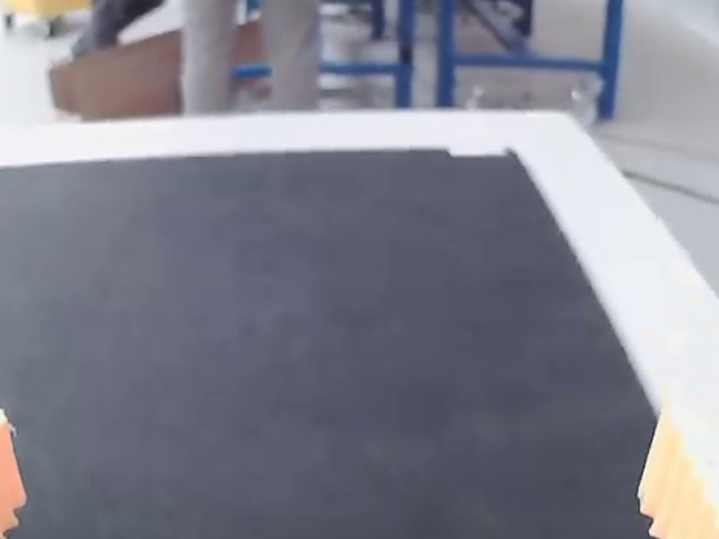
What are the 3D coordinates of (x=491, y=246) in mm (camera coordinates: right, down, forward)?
(119, -21, 767)

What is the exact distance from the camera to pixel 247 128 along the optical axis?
1036 mm

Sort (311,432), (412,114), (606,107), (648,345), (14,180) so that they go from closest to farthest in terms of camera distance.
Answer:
1. (311,432)
2. (648,345)
3. (14,180)
4. (412,114)
5. (606,107)

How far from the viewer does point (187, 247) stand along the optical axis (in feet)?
2.490

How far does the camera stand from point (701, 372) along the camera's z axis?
0.608 meters

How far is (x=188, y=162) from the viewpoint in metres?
0.937

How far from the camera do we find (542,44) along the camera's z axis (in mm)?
4182

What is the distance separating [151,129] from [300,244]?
1.244 ft

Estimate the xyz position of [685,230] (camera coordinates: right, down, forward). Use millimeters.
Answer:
(1052, -132, 2566)

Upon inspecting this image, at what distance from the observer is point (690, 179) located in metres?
2.902

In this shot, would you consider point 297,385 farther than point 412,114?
No

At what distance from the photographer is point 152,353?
61.9 cm

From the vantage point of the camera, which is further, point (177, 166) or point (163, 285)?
point (177, 166)

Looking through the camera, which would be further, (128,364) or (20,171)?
(20,171)

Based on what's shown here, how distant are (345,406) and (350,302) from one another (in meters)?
0.131

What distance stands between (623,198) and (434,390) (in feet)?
1.336

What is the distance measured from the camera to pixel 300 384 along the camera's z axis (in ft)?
1.929

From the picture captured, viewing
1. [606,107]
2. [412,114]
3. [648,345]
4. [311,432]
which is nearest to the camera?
[311,432]

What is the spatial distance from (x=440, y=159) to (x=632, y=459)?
1.636 ft

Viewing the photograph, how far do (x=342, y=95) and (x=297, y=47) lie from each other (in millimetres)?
1205

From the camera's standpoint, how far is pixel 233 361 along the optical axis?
61.0 cm

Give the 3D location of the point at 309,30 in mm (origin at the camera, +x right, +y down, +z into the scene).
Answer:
(-134, -670, 2311)

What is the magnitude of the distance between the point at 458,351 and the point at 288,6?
5.985 ft
